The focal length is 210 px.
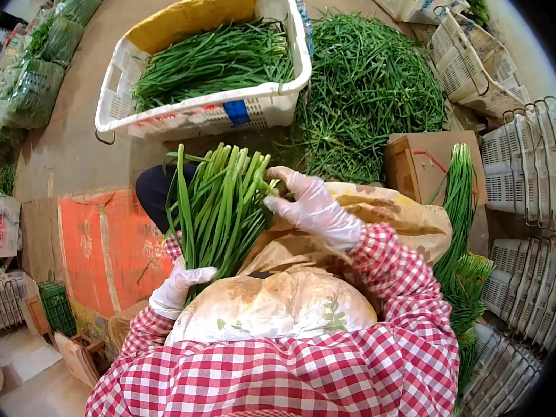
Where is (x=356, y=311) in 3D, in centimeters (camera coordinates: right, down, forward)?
(10.1, 12.6, 23.1)

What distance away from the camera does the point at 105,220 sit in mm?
835

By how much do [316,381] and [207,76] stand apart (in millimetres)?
782

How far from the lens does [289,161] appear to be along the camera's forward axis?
790mm

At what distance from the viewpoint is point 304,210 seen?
26.7cm

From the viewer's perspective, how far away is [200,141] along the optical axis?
93.9 centimetres

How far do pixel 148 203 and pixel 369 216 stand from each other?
17.23 inches

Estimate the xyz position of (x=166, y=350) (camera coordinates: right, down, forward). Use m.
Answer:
(-0.105, 0.137, 0.151)

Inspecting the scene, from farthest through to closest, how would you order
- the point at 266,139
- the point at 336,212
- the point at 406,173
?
the point at 266,139 > the point at 406,173 > the point at 336,212

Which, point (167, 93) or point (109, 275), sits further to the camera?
point (109, 275)

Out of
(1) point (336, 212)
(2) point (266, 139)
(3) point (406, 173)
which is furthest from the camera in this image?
(2) point (266, 139)

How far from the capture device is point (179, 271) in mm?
287

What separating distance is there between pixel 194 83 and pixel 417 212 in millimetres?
757

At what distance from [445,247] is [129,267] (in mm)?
1194

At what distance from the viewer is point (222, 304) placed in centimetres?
21.7

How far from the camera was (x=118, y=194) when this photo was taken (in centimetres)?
82.4

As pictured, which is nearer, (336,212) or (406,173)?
(336,212)

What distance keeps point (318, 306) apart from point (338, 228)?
0.326ft

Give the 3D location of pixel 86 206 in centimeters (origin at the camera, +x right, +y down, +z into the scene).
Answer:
(-108.7, -1.3, 85.1)

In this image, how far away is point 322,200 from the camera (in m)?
0.261

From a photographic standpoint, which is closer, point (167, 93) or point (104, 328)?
point (167, 93)

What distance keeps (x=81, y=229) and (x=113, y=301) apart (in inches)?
18.58

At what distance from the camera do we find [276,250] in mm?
324
